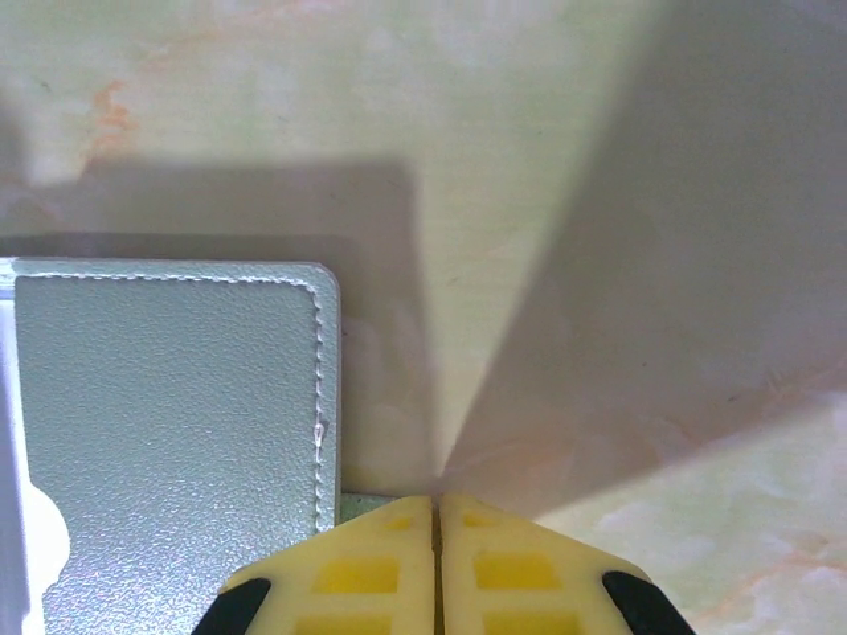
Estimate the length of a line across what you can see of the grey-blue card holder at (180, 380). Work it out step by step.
Physical size: about 5.7 cm
Edge pixels: (27, 447), (338, 447)
Size in pixels = 338 - 27 = 311 px
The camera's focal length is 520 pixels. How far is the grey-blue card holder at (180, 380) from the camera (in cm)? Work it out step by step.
Depth = focal length * physical size / size in pixels = 520 * 5.7 / 311 = 9.5 cm
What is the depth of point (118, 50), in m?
0.086
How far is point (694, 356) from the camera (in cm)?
8.5
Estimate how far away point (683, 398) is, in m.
0.087
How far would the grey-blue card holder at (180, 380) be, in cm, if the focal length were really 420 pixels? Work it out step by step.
Depth = focal length * physical size / size in pixels = 420 * 5.7 / 311 = 7.7 cm
